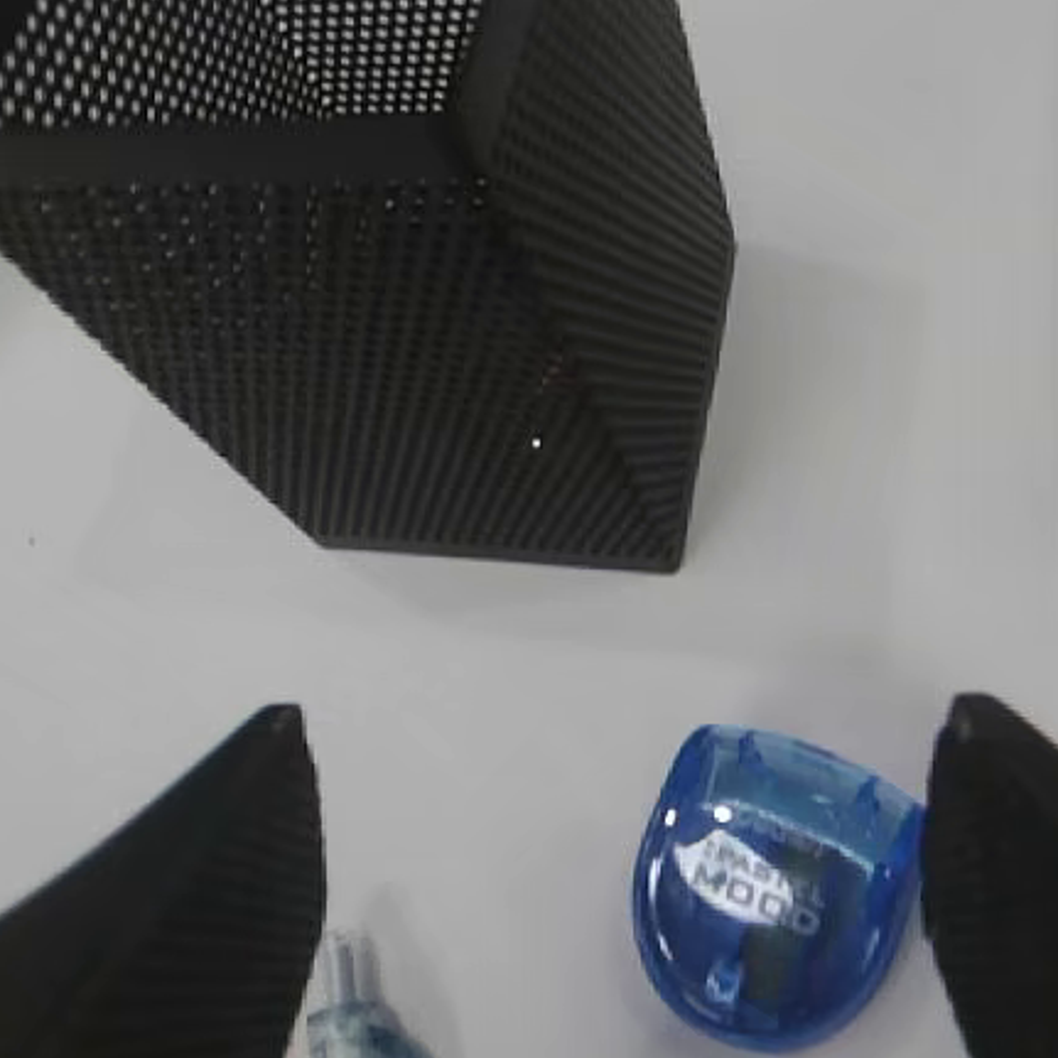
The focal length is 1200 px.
Is the blue pencil sharpener small enough across to fit a 7 centimeters opening?
yep
How far off is the blue pencil sharpener from whoever took this picture, in cm?
16.3 centimeters
